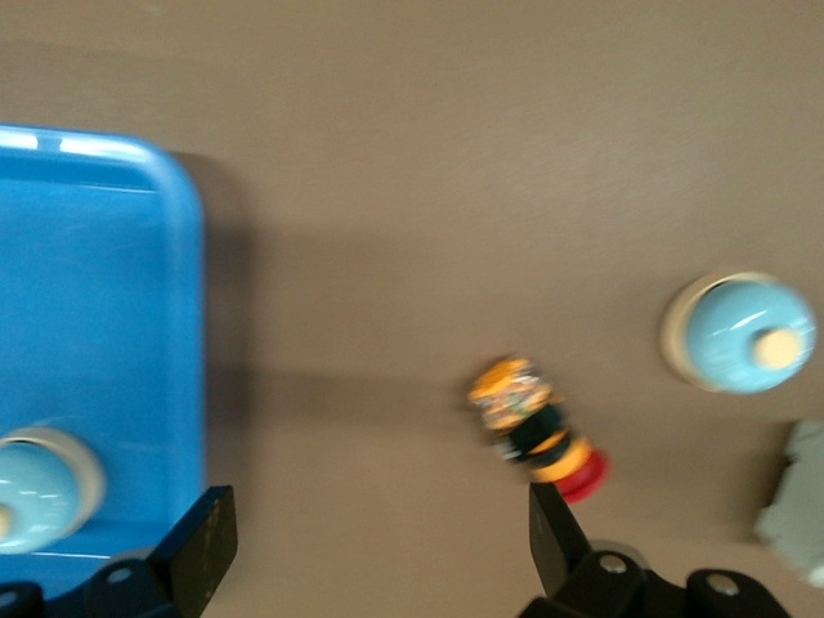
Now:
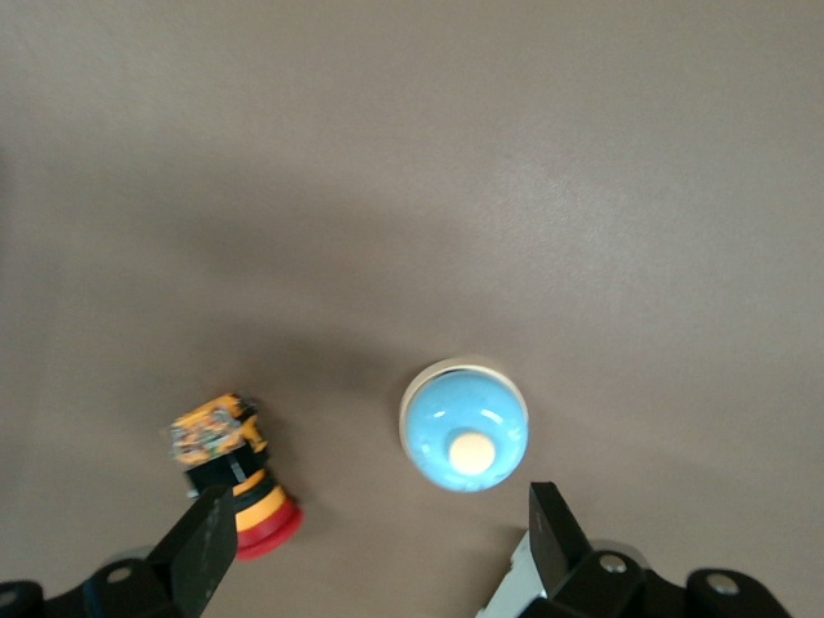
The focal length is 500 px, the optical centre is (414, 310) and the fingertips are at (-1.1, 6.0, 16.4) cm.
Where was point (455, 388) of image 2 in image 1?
[734, 298]
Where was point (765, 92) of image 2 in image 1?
out of view
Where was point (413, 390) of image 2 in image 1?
[681, 314]
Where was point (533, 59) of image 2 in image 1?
out of view
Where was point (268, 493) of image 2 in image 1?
[577, 442]
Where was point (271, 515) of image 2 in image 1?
[585, 461]
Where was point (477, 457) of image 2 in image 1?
[782, 351]
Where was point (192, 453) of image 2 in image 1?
[506, 417]
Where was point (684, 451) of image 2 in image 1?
out of view
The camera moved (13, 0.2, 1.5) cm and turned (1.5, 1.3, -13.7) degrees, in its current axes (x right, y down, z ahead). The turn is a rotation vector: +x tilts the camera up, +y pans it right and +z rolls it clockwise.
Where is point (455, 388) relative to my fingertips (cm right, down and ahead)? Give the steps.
In image 1: (734, 298)
Lens distortion: small
Corrected for the turn = (734, 298) rotated by (-1.5, -1.3, 13.7) degrees = (711, 385)
Shift in x = 711 - 455 = 256 px
Pixels from centre = 711 - 414 = 297 px
Depth = (focal length · move right - pixels from centre · move ahead) / shift = (500 · 13 - 297 · 1.5) / 256 = (6500 - 445.5) / 256 = 6054.5 / 256 = 23.7 cm
Right of the camera = (x - centre x) · depth / focal length = (455 - 414) · 23.7 / 500 = 1.9 cm
Down from the camera = (y - centre y) · depth / focal length = (388 - 310) · 23.7 / 500 = 3.7 cm
From the fingertips = (right, down, depth) - fingertips = (1.9, 3.7, 23.7) - (-1.1, 6.0, 16.4) = (3.0, -2.3, 7.3) cm
Between the fingers? no
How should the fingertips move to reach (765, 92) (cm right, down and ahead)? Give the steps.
In image 1: out of view, so can't triangulate
Estimated depth ≈ 23.1 cm
Right of the camera ≈ 16.4 cm
Down from the camera ≈ -10.3 cm
From the fingertips = (right, down, depth) - fingertips = (16.4, -10.3, 23.1) - (-1.1, 6.0, 16.4) = (17.5, -16.3, 6.7) cm
Between the fingers? no
